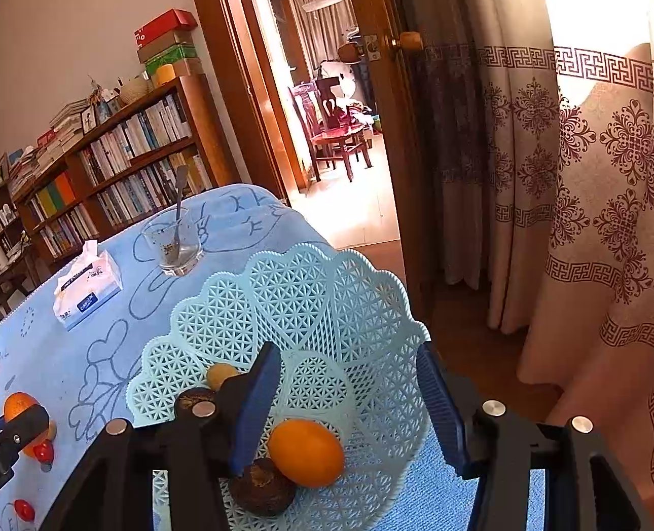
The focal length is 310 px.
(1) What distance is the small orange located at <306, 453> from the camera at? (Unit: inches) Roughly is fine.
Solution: 5 in
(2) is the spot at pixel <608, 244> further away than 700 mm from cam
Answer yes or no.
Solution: no
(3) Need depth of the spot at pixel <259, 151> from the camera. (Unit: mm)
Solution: 1333 mm
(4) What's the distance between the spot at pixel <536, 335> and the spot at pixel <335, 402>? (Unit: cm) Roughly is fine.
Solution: 66 cm
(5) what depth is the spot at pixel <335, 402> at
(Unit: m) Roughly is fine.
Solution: 0.19 m
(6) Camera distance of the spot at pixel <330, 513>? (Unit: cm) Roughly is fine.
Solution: 12 cm
